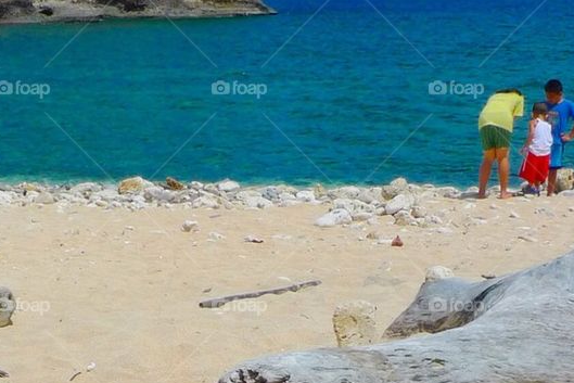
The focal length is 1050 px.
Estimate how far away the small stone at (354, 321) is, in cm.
668.0
